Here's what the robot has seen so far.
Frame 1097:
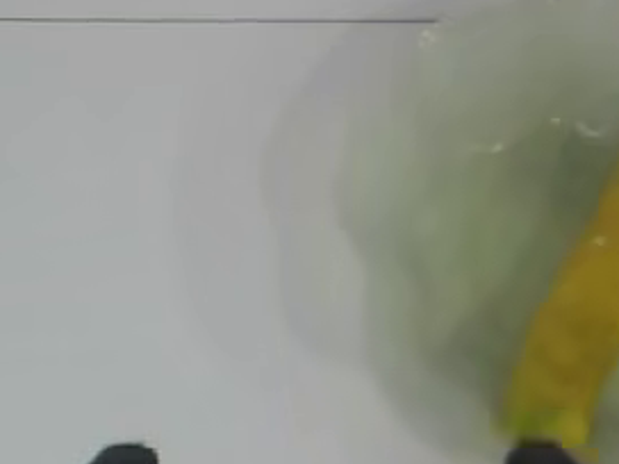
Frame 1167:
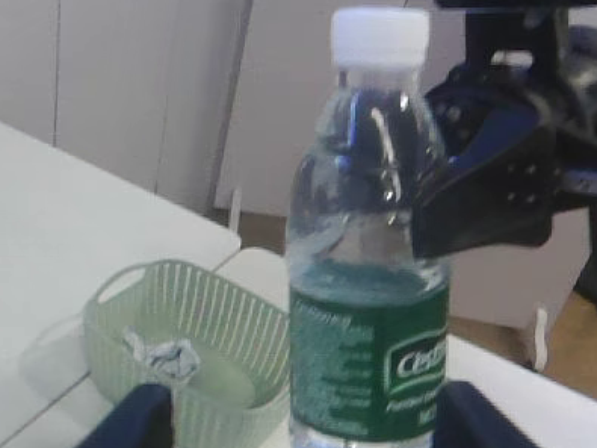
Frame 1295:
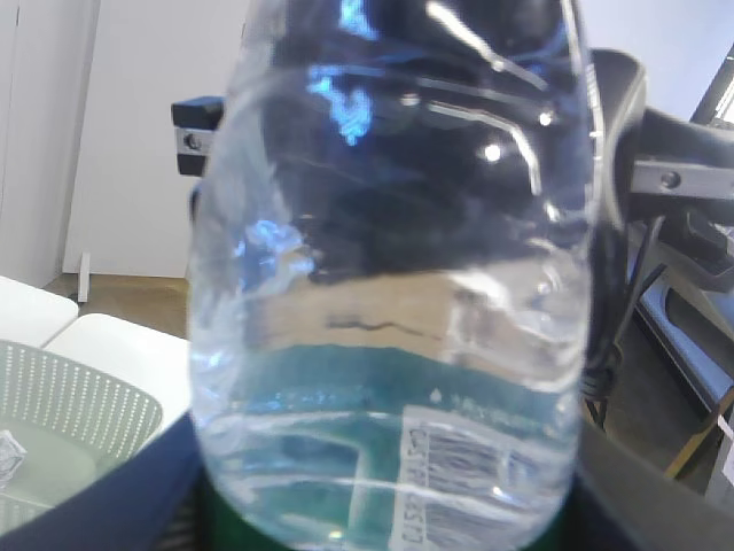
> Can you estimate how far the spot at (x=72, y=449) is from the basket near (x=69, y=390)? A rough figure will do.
~62 mm
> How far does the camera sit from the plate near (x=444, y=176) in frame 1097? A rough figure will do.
~483 mm
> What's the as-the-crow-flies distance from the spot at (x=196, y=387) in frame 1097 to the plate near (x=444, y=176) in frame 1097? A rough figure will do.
~139 mm
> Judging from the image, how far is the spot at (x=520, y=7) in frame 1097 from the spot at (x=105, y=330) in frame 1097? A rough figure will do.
~222 mm
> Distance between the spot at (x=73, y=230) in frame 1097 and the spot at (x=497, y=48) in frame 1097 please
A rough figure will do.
~196 mm
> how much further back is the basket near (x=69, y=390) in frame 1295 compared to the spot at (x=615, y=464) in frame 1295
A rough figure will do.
~516 mm
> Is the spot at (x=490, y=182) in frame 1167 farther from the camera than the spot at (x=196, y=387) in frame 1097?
no
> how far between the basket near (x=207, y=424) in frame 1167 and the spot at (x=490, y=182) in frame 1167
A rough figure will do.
~442 mm
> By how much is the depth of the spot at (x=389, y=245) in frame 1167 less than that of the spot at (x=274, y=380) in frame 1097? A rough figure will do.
182 mm
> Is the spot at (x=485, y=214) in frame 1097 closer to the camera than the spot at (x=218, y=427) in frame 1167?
yes
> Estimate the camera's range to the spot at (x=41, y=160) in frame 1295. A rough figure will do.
~1797 mm
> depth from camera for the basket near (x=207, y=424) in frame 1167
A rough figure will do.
~658 mm
